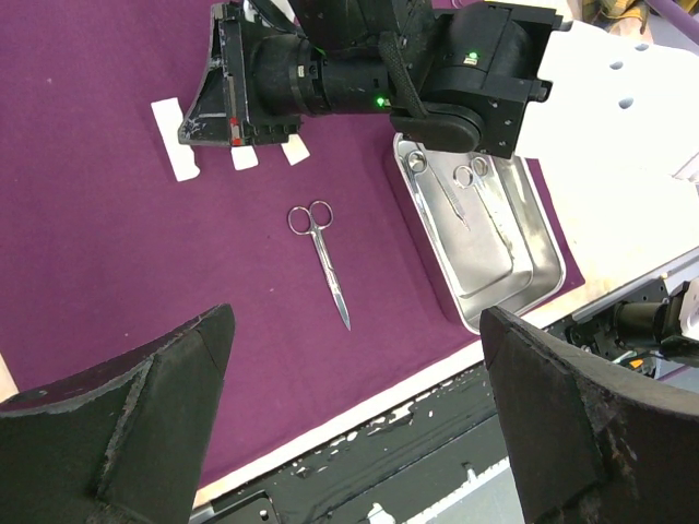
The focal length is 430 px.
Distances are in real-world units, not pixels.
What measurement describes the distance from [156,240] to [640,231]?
25.53 inches

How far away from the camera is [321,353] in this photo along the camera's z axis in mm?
439

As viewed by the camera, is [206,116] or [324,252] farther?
[324,252]

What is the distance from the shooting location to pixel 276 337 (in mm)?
424

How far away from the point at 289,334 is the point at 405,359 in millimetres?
133

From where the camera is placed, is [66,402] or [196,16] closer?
[66,402]

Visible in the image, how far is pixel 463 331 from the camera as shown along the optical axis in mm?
500

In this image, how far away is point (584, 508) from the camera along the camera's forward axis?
0.082 m

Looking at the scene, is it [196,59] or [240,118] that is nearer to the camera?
[240,118]

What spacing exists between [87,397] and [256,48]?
0.965 feet

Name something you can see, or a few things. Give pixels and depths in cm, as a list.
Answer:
- scissors (319, 253): 44.5 cm
- steel tray (535, 235): 52.5 cm

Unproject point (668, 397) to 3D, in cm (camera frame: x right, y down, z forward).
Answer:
(5.2, 2.3, 7.0)

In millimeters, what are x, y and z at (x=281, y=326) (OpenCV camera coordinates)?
(-74, 64, 426)

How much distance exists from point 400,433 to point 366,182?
27.7 cm

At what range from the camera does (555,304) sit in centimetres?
55.6

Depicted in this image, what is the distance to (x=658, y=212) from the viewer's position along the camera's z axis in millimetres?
640

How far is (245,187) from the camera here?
0.423 meters

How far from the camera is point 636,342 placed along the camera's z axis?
0.547m
